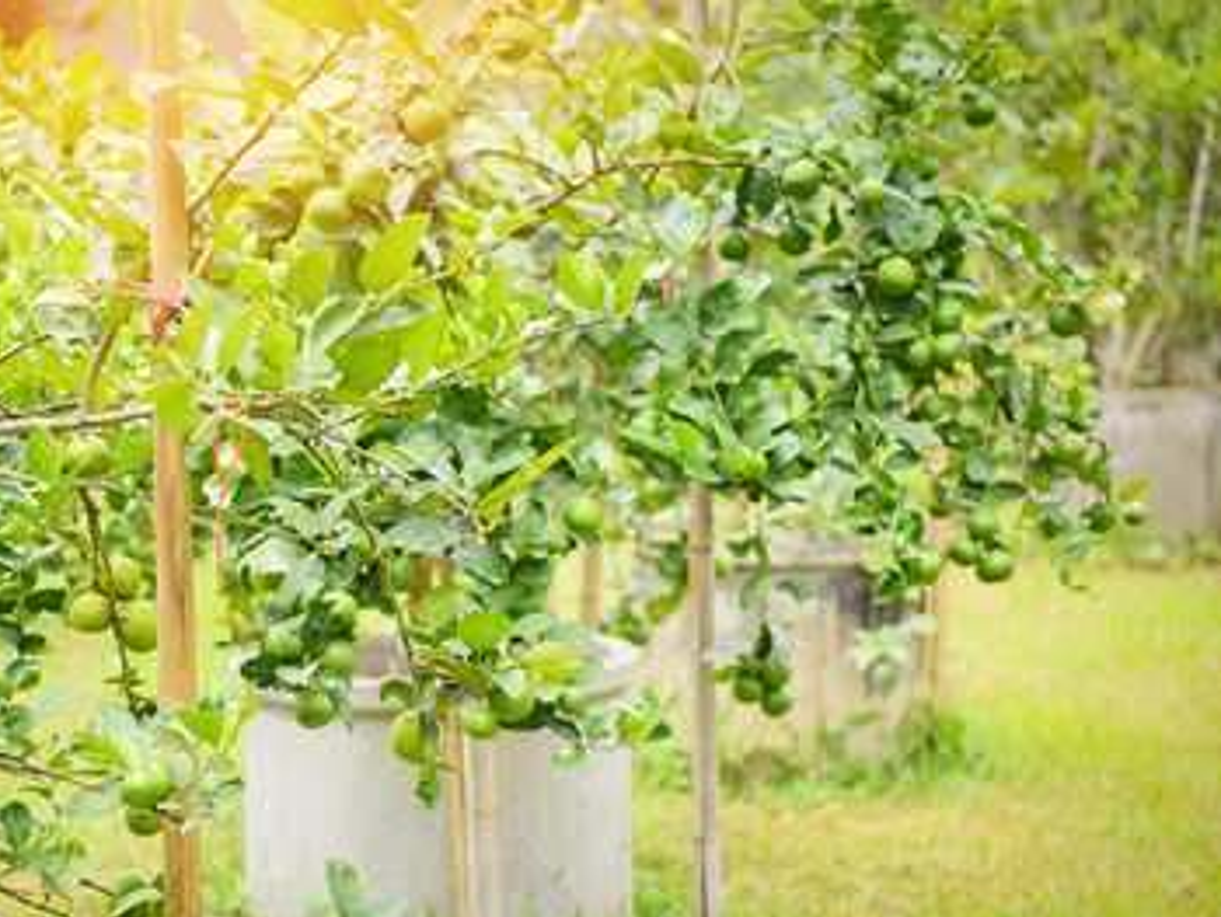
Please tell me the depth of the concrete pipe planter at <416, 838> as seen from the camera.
approx. 445.7 cm
